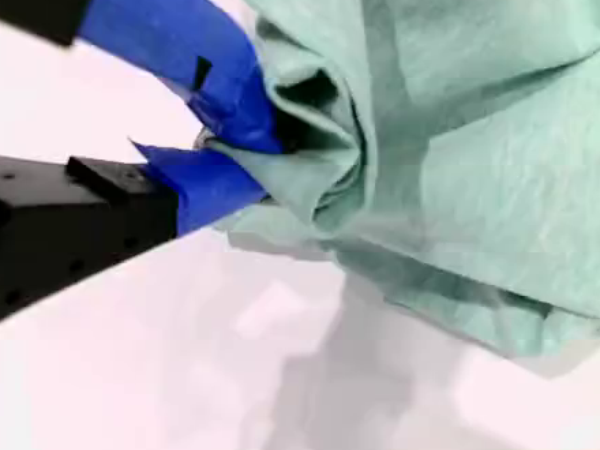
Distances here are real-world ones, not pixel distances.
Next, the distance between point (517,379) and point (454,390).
That's roughly 0.019 m.
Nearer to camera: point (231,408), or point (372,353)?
Point (372,353) is closer.
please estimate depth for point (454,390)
Depth: 0.162 m.
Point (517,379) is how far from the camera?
Roughly 0.151 m.
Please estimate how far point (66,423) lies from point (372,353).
My estimate is 0.171 m.
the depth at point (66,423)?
It's roughly 0.280 m from the lens.
